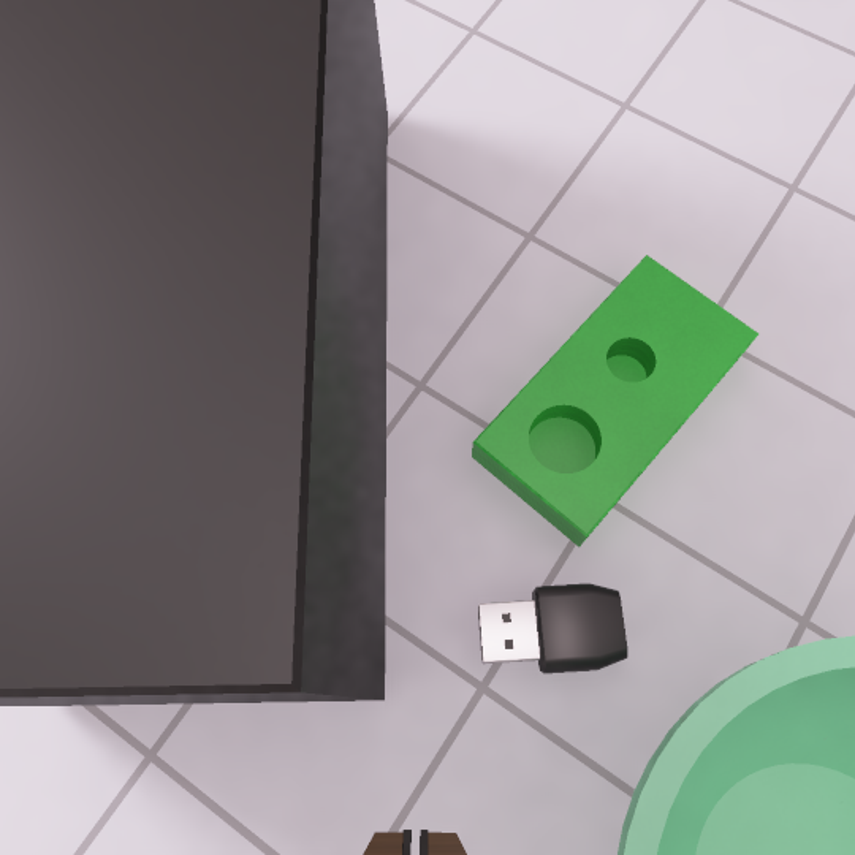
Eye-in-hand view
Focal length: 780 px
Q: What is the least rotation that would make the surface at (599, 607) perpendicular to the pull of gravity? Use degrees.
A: 8
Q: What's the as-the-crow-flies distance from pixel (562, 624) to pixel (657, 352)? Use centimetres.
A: 6.5
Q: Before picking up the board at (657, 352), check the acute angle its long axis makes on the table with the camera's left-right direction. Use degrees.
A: 48
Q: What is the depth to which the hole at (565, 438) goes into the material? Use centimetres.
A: 0.8
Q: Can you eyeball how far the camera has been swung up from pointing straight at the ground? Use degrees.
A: 20
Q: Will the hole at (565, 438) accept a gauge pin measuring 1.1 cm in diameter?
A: Yes
